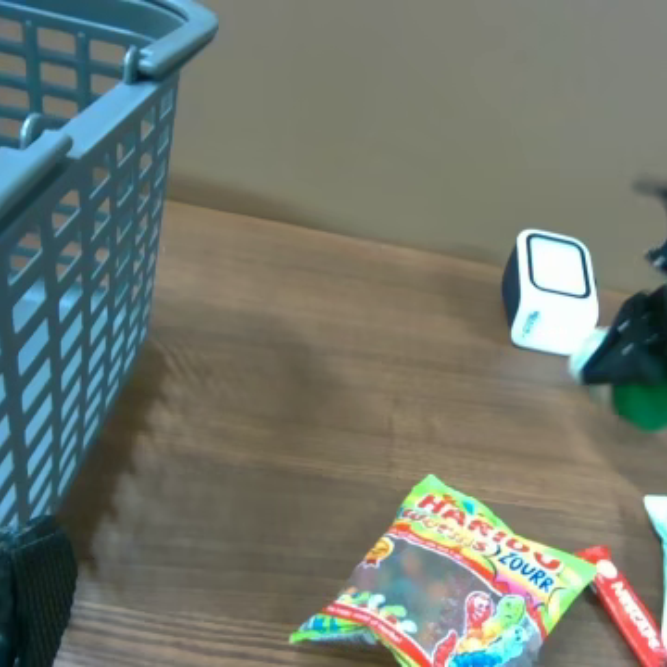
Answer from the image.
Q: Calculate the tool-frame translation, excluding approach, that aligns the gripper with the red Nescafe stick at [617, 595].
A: Right: 16.7 cm / down: 28.1 cm.
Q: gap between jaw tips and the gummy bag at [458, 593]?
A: 30.0 cm.
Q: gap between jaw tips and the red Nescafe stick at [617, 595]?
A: 39.9 cm.
